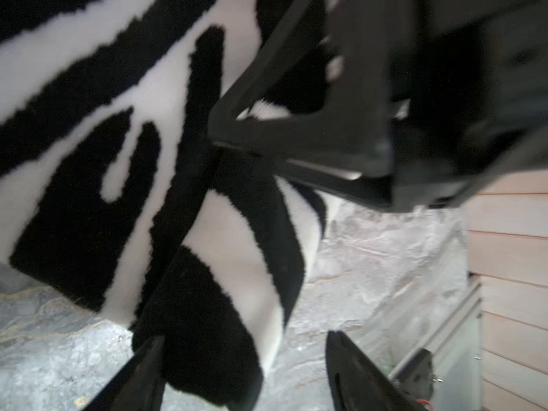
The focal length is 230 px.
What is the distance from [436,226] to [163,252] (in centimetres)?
35.9

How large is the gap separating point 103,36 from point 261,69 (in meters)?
0.08

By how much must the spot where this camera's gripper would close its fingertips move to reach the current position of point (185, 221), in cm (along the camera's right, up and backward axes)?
(-4.0, 4.3, -3.1)

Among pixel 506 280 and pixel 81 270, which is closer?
pixel 81 270

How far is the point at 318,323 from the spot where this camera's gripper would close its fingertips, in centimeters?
13.5

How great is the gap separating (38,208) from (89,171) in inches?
1.00

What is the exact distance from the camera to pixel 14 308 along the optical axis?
0.09m

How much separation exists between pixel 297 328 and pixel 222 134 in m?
0.16

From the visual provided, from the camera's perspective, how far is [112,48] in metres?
0.10

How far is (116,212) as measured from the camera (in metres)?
0.11

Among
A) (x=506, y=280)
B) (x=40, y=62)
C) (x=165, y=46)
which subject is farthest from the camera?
(x=506, y=280)

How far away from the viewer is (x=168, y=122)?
0.12 meters

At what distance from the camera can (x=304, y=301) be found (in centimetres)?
19.9

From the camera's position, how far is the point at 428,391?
34.0 cm

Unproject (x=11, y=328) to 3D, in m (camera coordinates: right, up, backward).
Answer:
(-0.119, -0.052, -0.091)

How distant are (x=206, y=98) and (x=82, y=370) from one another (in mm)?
151

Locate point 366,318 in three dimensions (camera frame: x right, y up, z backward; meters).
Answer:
(0.096, -0.111, -0.255)

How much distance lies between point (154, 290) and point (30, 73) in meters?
0.11

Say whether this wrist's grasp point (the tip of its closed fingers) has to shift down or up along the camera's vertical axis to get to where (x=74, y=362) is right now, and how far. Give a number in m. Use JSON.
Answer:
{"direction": "down", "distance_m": 0.024}

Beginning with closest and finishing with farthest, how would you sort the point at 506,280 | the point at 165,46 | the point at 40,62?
the point at 40,62
the point at 165,46
the point at 506,280

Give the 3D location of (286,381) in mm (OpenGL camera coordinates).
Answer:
(10, -137, -192)

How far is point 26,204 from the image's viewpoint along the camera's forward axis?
0.09 m

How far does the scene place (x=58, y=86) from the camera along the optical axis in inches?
3.67

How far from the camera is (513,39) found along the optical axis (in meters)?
0.05

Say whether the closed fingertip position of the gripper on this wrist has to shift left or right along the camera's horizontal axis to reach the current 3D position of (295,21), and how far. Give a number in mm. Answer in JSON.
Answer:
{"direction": "right", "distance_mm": 18}

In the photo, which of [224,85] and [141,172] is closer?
[141,172]

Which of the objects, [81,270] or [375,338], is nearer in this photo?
[81,270]
